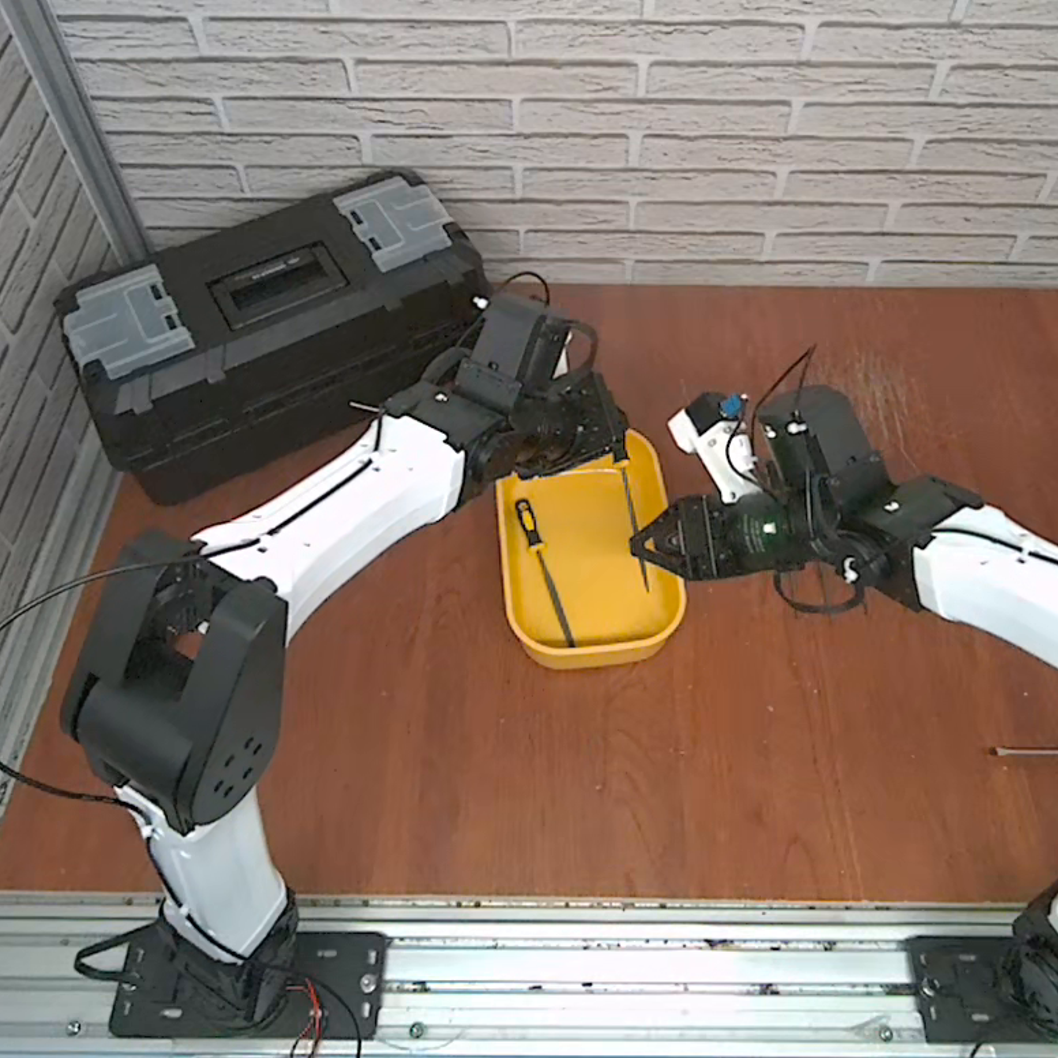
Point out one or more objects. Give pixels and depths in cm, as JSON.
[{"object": "black plastic toolbox", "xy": [195, 367], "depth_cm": 92.9}]
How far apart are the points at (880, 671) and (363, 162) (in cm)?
77.4
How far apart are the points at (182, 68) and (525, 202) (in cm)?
39.7
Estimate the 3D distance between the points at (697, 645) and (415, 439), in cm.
43.8
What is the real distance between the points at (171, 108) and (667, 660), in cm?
78.6
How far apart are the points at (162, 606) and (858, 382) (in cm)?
83.9
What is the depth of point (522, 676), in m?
0.92
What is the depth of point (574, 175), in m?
1.15
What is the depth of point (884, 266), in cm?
125.2
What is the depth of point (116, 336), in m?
0.94
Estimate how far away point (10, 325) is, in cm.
97.0
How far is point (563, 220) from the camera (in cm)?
119.5
